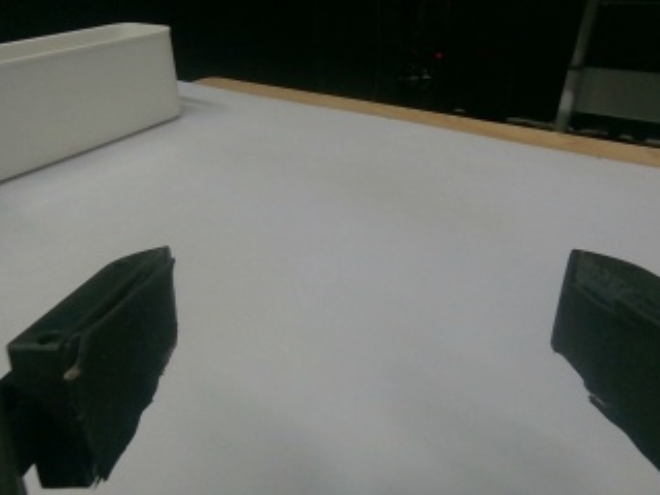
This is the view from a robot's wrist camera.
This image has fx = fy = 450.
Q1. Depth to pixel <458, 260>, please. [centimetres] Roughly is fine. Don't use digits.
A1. Twenty-seven centimetres

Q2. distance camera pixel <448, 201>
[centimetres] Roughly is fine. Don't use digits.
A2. Thirty-three centimetres

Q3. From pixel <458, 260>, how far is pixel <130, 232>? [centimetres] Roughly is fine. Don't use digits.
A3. Twenty-two centimetres

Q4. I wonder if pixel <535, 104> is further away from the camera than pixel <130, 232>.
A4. Yes

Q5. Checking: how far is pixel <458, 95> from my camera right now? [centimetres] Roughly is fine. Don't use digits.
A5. One hundred seventy-one centimetres

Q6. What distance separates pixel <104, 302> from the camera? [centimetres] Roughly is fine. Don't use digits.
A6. Seven centimetres

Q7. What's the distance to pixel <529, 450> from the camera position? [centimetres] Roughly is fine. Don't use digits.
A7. Seventeen centimetres

